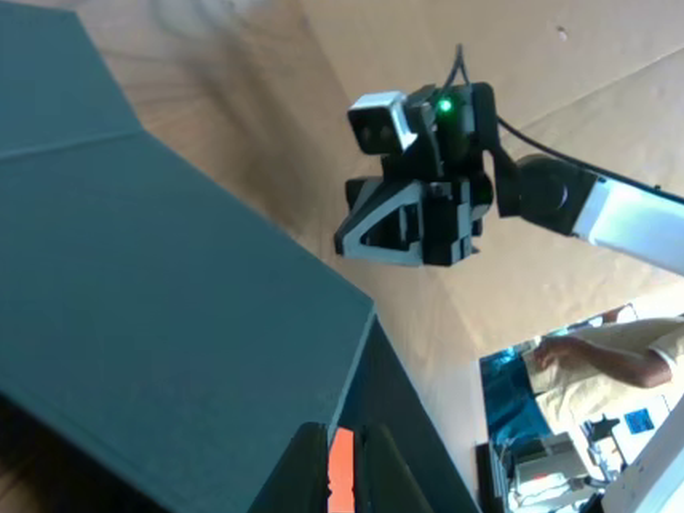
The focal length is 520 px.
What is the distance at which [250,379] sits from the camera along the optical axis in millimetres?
205

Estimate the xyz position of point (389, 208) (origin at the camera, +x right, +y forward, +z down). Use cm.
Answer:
(3.3, 36.9, -3.4)

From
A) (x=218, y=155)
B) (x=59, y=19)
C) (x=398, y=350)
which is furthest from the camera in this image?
(x=398, y=350)

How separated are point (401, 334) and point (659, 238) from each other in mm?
310

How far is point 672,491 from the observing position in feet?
1.595

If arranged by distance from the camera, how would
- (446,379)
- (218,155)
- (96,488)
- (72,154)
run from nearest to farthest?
(96,488) → (72,154) → (218,155) → (446,379)

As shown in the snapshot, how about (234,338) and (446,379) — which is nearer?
(234,338)

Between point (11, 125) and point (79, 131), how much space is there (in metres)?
0.040

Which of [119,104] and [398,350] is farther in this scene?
[398,350]

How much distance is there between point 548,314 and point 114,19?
3.050 feet

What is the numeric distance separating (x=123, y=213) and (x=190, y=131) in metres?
0.165

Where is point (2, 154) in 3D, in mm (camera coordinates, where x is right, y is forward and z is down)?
(-148, 226, -45)

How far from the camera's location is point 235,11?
23.81 inches

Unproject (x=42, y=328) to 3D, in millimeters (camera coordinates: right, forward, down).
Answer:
(-98, 168, 23)

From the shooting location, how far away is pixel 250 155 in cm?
46.9

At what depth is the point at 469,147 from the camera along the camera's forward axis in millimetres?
441

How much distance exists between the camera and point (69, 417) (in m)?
0.149

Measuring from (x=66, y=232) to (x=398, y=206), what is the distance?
0.752ft

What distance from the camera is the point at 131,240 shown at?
9.09 inches

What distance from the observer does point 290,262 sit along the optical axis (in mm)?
301

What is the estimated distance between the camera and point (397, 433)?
0.353 metres

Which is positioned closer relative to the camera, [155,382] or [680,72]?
[155,382]

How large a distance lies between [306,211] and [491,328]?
667 mm
